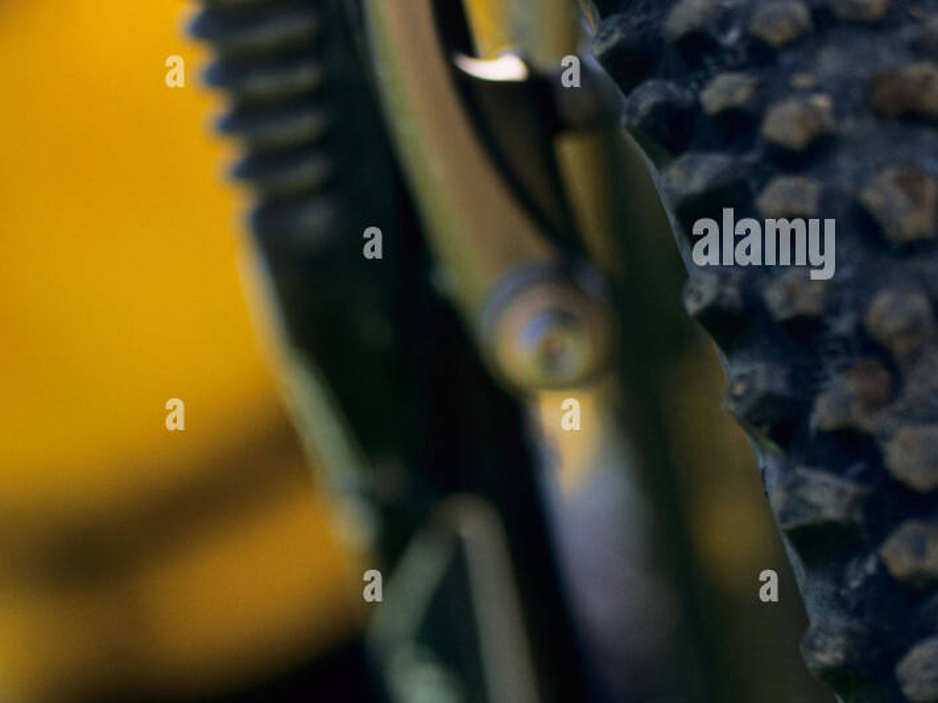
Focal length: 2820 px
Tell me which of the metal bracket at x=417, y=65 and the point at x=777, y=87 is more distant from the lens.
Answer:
The metal bracket at x=417, y=65.
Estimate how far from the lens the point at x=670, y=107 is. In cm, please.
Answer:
Approximately 36.1 centimeters.
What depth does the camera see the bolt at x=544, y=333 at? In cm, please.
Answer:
Approximately 40.1 centimeters.
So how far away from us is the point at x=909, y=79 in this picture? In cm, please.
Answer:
Approximately 34.6 centimeters.
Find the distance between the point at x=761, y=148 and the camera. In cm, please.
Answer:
Approximately 35.1 centimeters.
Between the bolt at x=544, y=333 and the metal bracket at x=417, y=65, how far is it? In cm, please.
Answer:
Approximately 4.2 centimeters.
